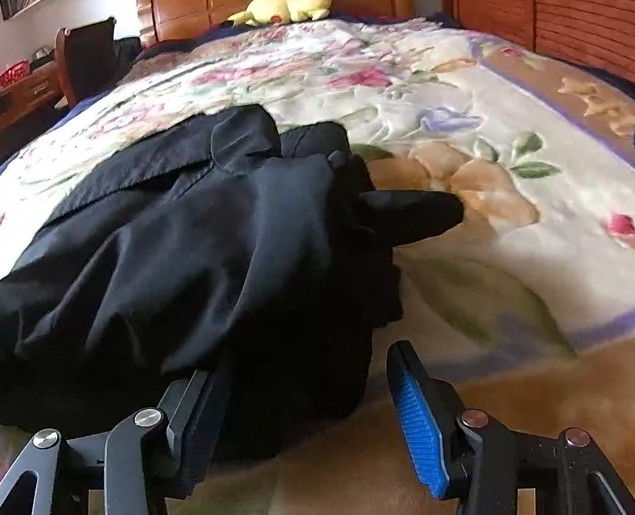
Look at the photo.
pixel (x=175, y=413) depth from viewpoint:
3.1 inches
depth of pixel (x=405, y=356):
4.1 inches
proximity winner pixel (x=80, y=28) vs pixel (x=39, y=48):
pixel (x=80, y=28)
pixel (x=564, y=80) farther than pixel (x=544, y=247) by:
10.1 inches
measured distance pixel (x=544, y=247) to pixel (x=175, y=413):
10.6 inches
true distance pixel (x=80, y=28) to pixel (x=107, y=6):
25.2 inches
